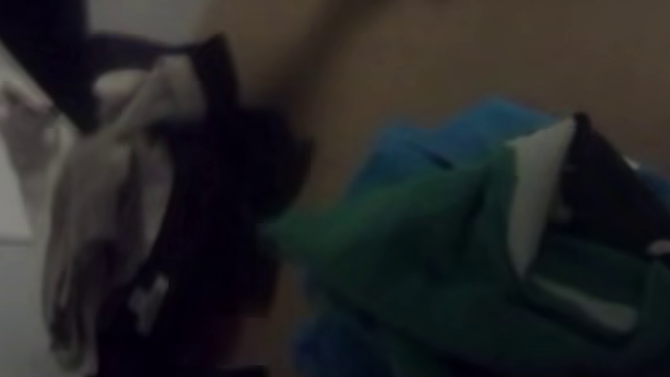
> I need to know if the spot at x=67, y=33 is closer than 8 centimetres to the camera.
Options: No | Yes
No
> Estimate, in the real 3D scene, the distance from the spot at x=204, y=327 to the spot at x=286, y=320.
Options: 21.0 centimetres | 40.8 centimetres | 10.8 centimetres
10.8 centimetres
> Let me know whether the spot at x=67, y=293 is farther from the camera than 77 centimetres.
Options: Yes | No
No
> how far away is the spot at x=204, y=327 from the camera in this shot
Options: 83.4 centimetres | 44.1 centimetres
44.1 centimetres
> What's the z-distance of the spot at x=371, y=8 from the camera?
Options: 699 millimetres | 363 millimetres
363 millimetres
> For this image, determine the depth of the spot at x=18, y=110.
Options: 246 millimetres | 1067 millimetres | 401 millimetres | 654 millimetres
401 millimetres
